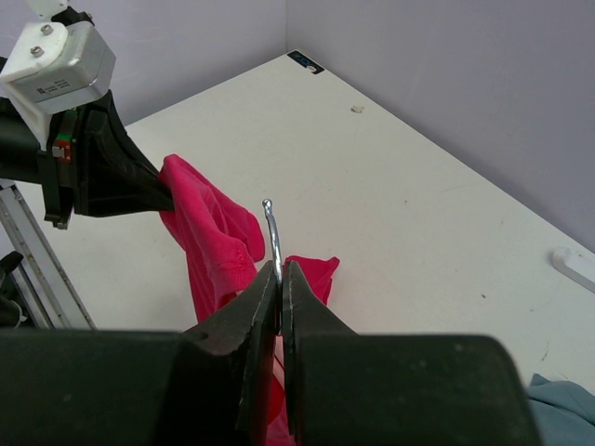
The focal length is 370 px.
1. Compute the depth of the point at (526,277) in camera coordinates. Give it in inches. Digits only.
23.3
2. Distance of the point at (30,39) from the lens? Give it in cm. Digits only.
19.8
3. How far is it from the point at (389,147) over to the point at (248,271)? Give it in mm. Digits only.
610
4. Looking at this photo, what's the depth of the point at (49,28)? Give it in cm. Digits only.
19.9
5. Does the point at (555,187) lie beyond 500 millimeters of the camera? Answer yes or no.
yes
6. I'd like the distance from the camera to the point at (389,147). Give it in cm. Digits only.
75.0
